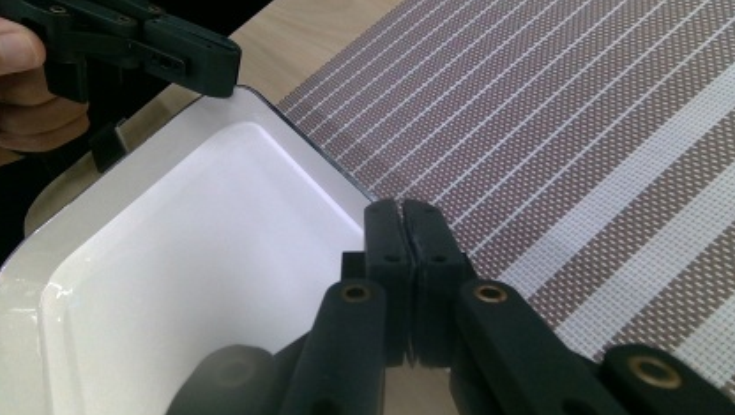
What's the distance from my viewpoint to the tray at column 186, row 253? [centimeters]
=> 17.7 cm.
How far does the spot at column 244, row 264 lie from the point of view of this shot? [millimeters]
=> 164 mm.
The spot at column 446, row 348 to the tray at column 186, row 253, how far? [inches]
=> 5.5 in.
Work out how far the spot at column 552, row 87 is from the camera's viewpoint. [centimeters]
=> 15.7 cm.
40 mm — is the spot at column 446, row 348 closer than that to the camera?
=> No.
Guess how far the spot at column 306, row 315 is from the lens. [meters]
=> 0.134 m.
